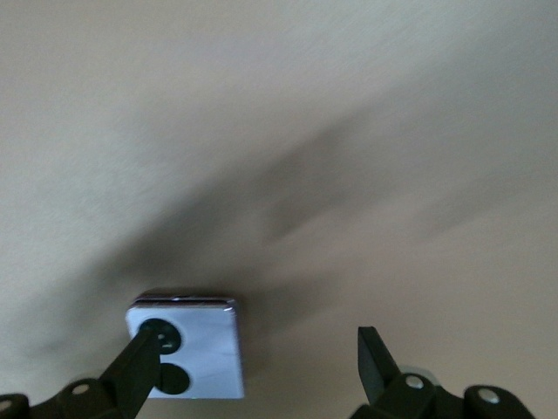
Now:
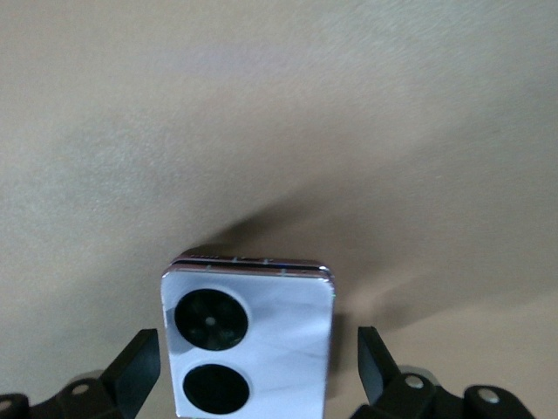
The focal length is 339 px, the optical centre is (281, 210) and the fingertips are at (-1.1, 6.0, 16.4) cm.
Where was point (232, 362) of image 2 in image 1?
[176, 361]
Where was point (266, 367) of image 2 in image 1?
[198, 363]
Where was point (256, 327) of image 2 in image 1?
[188, 339]
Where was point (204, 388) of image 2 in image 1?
[162, 378]
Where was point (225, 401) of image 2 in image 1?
[176, 386]
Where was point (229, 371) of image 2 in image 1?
[175, 367]
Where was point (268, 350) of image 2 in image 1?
[197, 353]
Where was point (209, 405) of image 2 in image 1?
[167, 389]
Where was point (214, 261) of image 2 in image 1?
[160, 299]
